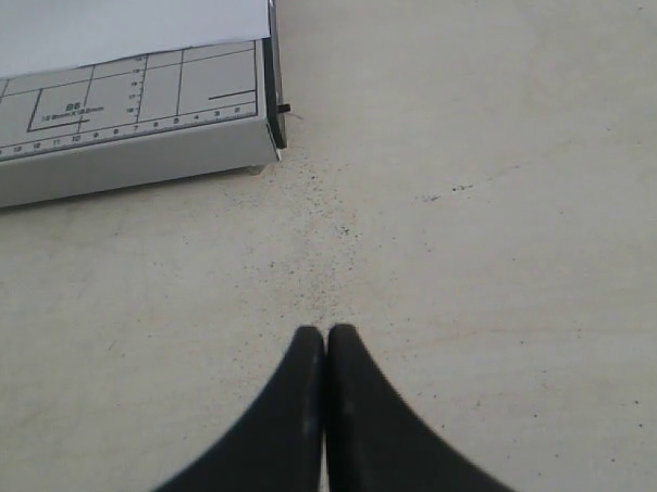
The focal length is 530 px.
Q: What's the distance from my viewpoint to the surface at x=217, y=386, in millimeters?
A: 221 mm
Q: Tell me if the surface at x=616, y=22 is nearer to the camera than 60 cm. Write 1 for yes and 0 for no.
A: 1
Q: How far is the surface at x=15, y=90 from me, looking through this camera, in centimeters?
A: 28.8 cm
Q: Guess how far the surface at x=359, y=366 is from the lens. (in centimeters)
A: 9.7 cm
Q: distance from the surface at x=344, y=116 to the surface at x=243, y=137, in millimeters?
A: 64 mm
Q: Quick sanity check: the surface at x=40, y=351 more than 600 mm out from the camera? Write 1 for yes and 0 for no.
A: 0
